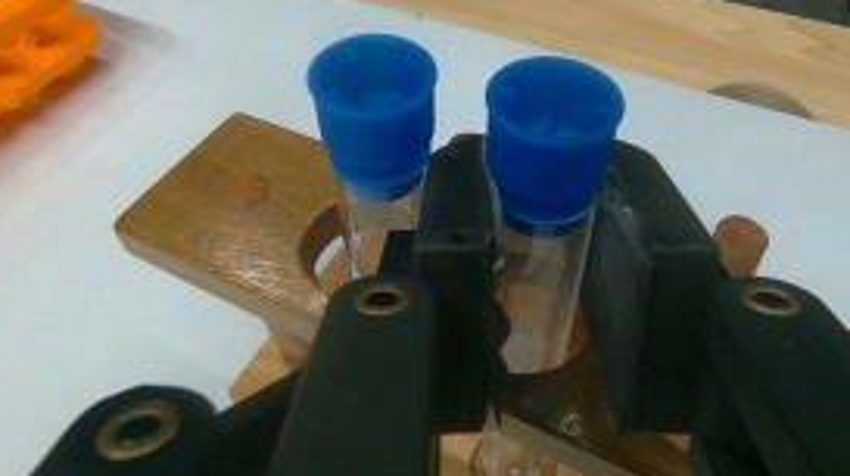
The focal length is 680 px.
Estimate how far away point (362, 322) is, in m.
0.065
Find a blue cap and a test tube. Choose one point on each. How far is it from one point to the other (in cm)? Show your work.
Blue cap: at (372, 79), depth ≈ 7.6 cm
Test tube: at (555, 98), depth ≈ 7.0 cm
Offset across the image ≈ 2.0 cm
Depth offset = 7.6 − 7.0 = 0.6 cm
Distance = √(offset across the image² + depth offset²) = √(2.0² + 0.6²) = 2.1 cm
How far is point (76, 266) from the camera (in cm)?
22.5
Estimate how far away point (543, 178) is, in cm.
6.7
